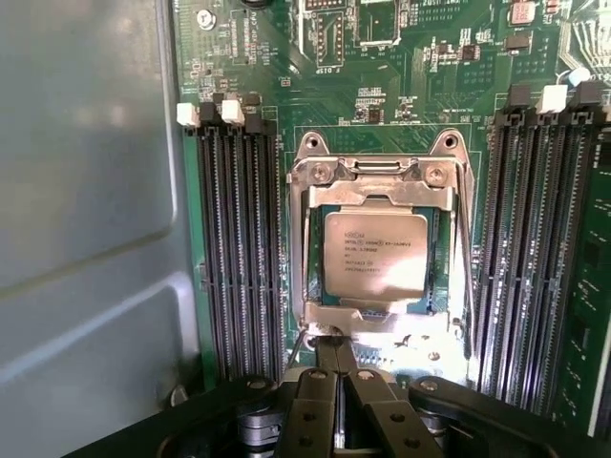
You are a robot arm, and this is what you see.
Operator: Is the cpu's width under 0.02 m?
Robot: no
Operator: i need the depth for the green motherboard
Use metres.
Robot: about 0.149 m
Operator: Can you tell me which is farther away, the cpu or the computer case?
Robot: the cpu
